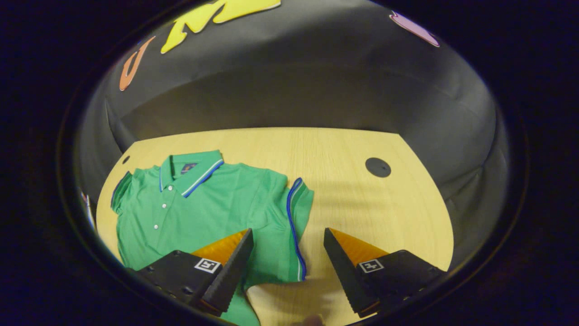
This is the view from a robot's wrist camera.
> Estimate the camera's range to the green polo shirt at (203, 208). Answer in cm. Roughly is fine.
18 centimetres
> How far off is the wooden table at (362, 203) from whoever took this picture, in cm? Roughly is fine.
19 centimetres
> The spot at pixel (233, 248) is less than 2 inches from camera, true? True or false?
false
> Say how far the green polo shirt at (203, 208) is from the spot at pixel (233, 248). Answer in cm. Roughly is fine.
12 centimetres
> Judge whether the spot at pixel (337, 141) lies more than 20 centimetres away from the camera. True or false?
true
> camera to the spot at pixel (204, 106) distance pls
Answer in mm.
286 millimetres
